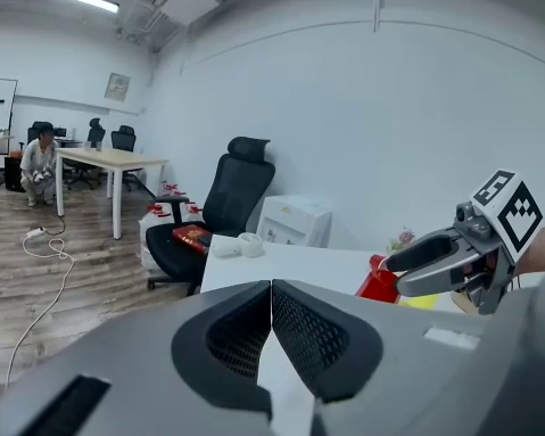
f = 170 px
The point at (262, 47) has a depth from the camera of 1085 mm.
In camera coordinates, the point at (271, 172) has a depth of 1010 mm.
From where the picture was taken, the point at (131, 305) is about 893 mm away.
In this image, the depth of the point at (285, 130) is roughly 1105 mm.
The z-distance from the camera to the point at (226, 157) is 1218 mm.
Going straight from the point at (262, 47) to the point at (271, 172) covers 1242 mm.
